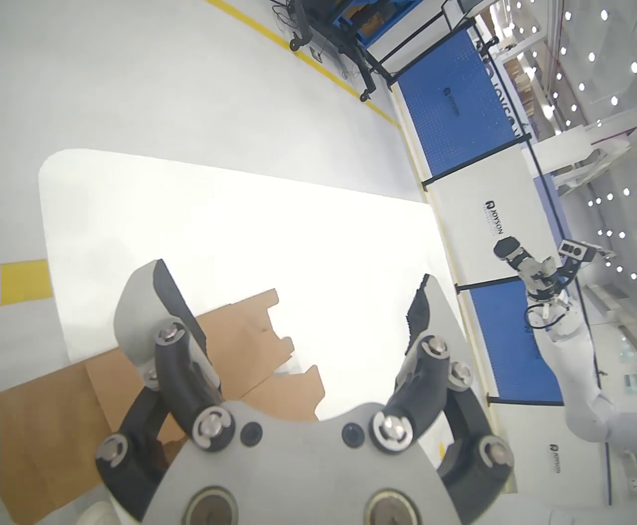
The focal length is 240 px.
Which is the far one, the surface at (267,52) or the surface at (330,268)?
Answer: surface at (267,52)
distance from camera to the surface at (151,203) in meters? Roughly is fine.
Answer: 0.20
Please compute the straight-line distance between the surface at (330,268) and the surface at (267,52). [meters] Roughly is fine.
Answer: 1.75
